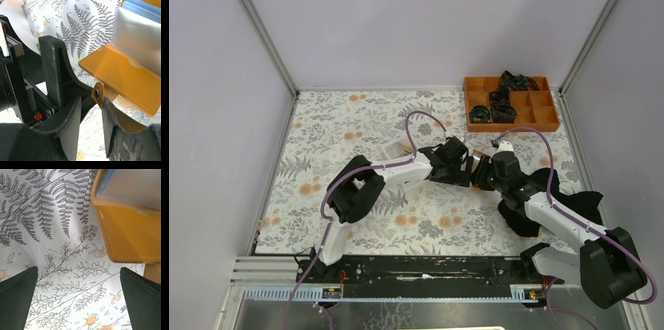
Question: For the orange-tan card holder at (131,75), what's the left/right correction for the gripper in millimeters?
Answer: right 48 millimetres

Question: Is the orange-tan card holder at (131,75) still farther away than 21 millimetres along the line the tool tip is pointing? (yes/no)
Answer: yes

